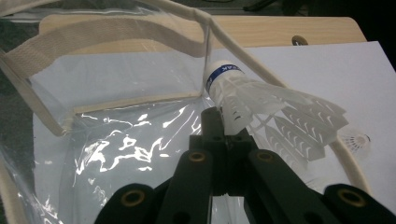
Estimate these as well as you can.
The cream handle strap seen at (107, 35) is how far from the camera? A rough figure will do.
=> 20 centimetres
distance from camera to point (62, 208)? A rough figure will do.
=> 26 centimetres
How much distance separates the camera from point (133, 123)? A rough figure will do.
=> 31 centimetres
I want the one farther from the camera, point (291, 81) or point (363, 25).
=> Point (363, 25)
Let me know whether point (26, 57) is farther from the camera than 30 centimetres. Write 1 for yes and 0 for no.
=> 0
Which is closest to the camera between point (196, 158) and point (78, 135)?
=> Point (196, 158)
